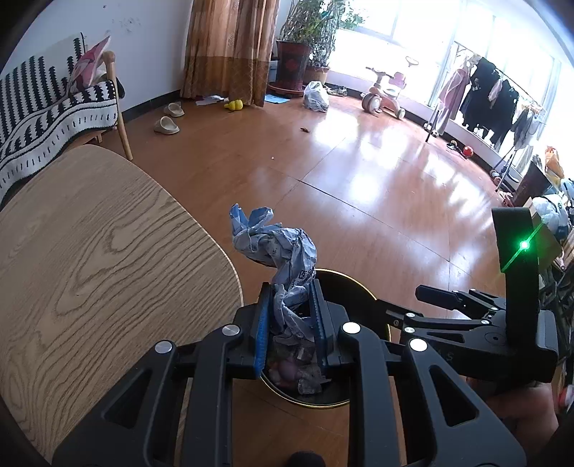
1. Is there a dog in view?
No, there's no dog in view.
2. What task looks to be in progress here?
Dropping trash into a bin
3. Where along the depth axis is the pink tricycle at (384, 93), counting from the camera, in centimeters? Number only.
193.2
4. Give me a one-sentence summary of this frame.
A gripper holds a crumpled piece of litter above a round bin beside a wooden table, in a bright room with clothes on a rack and a child's ride-on toy in the background.
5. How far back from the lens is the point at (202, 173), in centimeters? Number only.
93.0
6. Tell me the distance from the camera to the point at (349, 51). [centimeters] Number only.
201.7
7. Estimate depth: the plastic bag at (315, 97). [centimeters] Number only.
165.3
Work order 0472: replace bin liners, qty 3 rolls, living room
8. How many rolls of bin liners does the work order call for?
It calls for 3 rolls.
